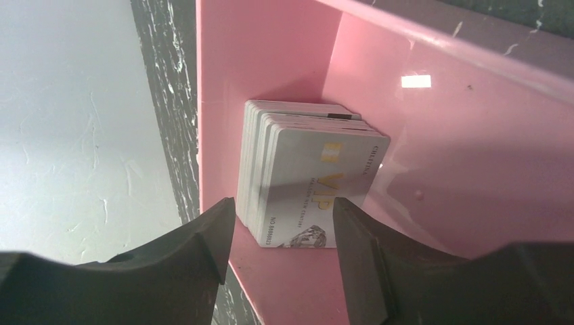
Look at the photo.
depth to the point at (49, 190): 579 mm
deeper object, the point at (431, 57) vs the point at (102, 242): The point at (102, 242)
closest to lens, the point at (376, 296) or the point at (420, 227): The point at (376, 296)
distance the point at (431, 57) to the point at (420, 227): 75 mm
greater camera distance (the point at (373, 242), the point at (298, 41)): The point at (298, 41)
